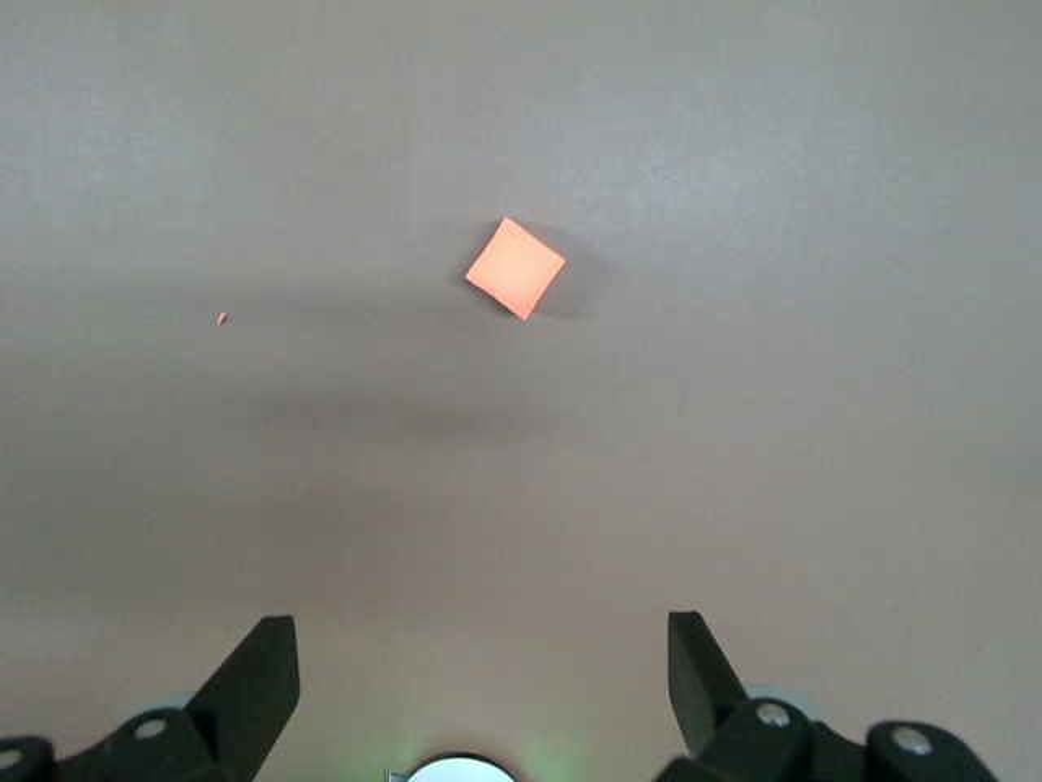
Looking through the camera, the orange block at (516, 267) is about 0.524 m away.
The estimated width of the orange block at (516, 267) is 0.063 m.
